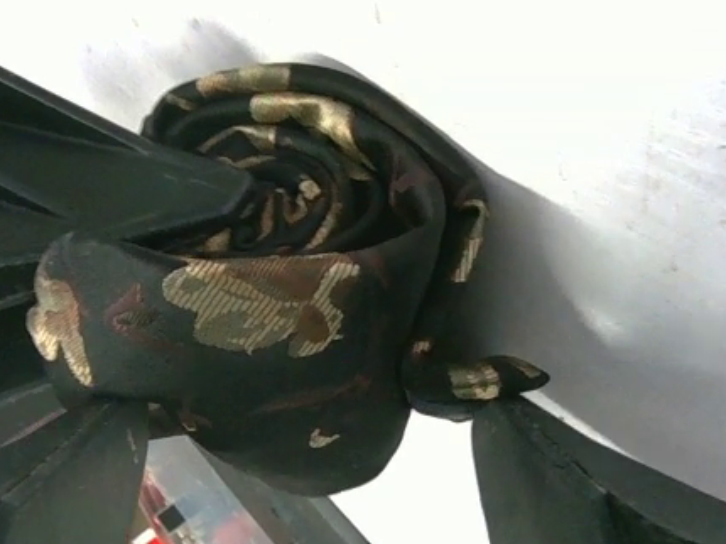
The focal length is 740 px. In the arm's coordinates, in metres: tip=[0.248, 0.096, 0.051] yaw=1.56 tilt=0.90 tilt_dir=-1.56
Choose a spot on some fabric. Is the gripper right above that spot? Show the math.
Fabric: at (270, 325)
Spot straight below the gripper: (444, 306)
Offset right in the image ≈ 0.003 m
Offset up in the image ≈ 0.034 m (as if seen from straight overhead; perspective puts the point's pixel below the landing spot)
Image right, in the arm's axes = (cos(yaw), sin(yaw)) = (cos(1.56), sin(1.56)) = (0.011, 1.000)
Image up, in the arm's axes = (-sin(yaw), cos(yaw)) = (-1.000, 0.011)
Move = offset right × image right + offset up × image up = 0.003 × (0.011, 1.000) + 0.034 × (-1.000, 0.011) = (-0.034, 0.003) m
Goal = tip + move = (0.248, 0.096) + (-0.034, 0.003) = (0.214, 0.099) m
Length of the move = √((-0.034)² + 0.003²) = 0.034 m
Lined up (within 0.02 m)? 0.034 ≥ 0.02, so no
